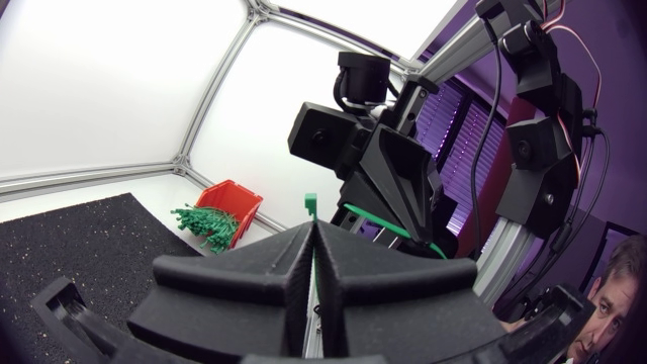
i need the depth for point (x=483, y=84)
Roughly 1.97 m
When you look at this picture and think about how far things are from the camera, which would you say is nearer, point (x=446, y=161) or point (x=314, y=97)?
Point (x=314, y=97)
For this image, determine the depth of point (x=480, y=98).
Roughly 2.17 m
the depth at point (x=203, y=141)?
Roughly 0.88 m
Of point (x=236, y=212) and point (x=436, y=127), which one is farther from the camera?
Point (x=436, y=127)
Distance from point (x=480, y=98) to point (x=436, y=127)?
Roughly 0.76 m
